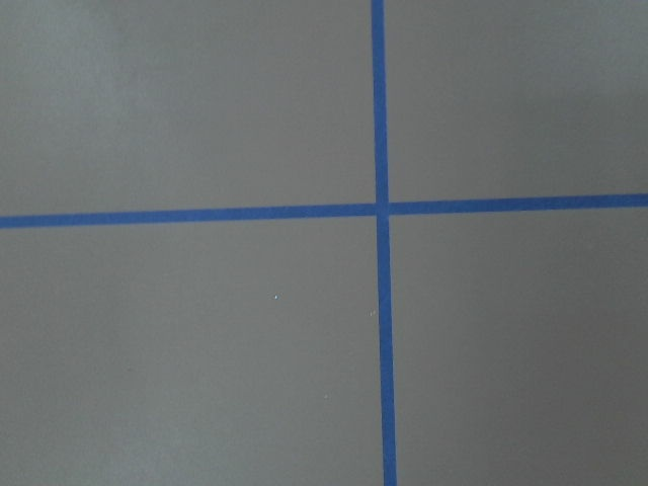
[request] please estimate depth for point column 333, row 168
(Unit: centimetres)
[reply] 35.0cm.
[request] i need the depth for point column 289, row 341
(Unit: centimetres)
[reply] 34.8cm.
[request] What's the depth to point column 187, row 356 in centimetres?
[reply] 35.3cm.
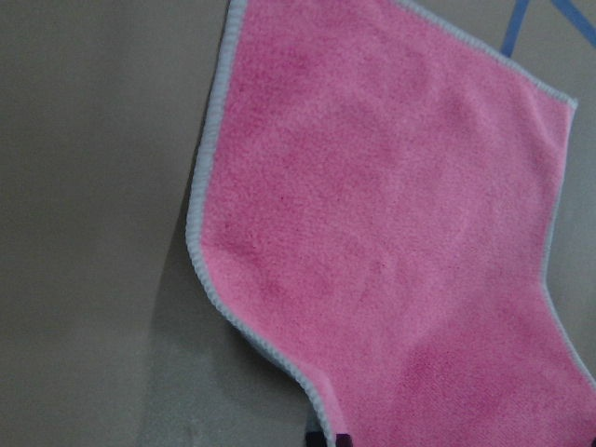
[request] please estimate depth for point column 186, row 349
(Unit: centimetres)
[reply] 19.6cm.
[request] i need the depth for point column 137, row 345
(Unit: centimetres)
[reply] 18.5cm.
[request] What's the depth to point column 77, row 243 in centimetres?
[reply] 16.9cm.
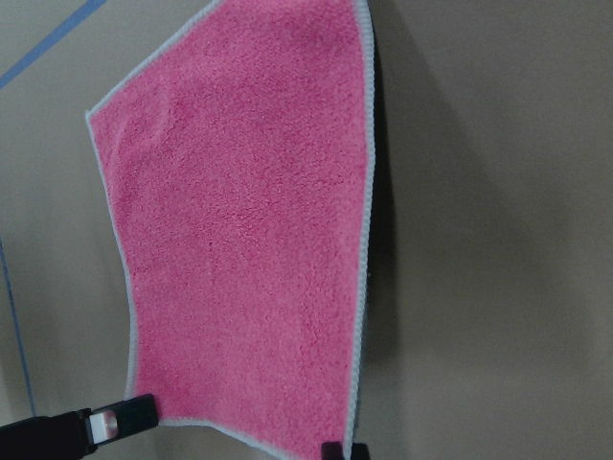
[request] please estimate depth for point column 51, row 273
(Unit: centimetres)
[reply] 41.7cm.
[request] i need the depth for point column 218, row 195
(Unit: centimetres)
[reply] 26.2cm.
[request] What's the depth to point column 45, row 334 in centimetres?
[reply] 44.2cm.
